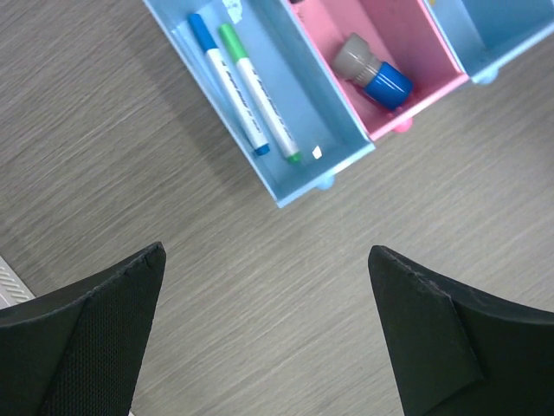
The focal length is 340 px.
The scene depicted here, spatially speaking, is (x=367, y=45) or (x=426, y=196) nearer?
(x=367, y=45)

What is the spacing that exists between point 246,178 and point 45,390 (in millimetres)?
238

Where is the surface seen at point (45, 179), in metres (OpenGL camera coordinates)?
(-0.202, 0.026, -0.292)

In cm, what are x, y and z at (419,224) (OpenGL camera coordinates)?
(12.9, -1.4, -30.8)

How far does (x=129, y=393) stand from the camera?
0.112 metres

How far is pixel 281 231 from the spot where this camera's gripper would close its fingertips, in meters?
0.156

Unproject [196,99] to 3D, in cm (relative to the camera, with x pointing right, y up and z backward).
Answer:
(-6.9, 9.4, -28.8)

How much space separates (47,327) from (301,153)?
24.2 cm

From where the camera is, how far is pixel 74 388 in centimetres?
8.1

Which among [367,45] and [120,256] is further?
[120,256]

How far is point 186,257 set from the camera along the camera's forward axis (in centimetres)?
30.5

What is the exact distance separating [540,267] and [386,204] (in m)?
0.162

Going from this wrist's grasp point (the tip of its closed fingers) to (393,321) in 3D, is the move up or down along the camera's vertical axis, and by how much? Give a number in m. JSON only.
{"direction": "down", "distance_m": 0.023}

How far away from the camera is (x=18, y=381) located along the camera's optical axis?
63 millimetres

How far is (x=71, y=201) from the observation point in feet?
0.969

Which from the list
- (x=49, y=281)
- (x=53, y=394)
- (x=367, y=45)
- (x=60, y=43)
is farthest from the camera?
(x=49, y=281)

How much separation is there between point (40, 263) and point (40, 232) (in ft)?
0.094

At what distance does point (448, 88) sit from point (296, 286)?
19.9 centimetres

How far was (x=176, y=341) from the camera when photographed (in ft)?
1.035

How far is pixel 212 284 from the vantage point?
12.18 inches

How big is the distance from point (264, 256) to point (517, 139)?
0.819ft

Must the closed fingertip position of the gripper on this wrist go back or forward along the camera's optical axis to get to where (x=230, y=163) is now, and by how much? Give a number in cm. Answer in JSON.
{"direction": "forward", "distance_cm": 14.7}

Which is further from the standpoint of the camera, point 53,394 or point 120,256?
point 120,256

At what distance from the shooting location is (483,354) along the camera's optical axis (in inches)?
2.84

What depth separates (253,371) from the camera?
1.055ft

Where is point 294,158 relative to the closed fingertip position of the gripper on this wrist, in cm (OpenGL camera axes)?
(1.7, 6.1, -13.2)

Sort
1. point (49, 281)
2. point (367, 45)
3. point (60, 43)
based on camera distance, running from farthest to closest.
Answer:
point (49, 281) > point (60, 43) > point (367, 45)
